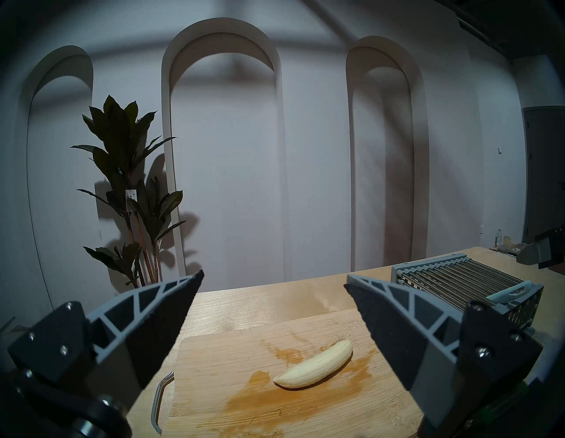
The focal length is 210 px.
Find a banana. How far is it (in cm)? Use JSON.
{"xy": [314, 366], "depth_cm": 25.8}
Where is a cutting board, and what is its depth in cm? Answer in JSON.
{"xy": [214, 351], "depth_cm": 32.2}
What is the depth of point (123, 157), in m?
1.077
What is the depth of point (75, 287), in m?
1.456
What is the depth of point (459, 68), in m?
1.722
